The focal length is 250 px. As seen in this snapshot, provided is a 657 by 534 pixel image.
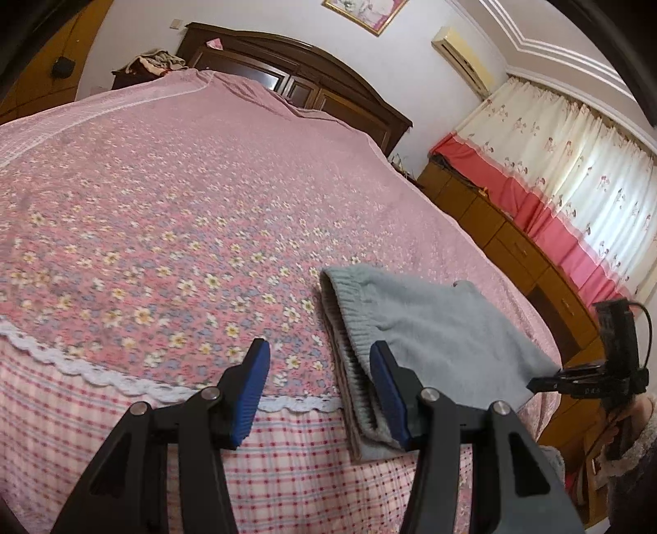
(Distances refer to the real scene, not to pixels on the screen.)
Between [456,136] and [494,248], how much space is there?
5.317ft

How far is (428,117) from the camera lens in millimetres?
2295

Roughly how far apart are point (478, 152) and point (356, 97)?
5.274 feet

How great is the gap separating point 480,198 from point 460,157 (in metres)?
0.69

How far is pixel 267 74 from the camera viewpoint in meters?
1.57

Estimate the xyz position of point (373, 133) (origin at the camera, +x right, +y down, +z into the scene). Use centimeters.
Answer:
(57.5, -147.0, 222.5)

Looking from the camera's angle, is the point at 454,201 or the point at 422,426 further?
the point at 454,201

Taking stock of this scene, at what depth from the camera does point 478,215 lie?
2.12m

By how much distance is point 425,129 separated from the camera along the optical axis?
241.0 centimetres

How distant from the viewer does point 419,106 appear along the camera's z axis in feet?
7.16

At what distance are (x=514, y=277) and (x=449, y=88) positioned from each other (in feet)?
7.42

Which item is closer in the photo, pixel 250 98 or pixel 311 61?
pixel 250 98

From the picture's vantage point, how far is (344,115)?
2025mm

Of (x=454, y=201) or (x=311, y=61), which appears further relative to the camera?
(x=454, y=201)

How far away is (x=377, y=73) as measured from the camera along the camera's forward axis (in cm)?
183.4

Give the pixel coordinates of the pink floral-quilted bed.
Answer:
(173,214)

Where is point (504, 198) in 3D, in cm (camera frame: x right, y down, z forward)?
(199.6, -85.1, 204.3)

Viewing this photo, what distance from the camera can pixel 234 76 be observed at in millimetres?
1247
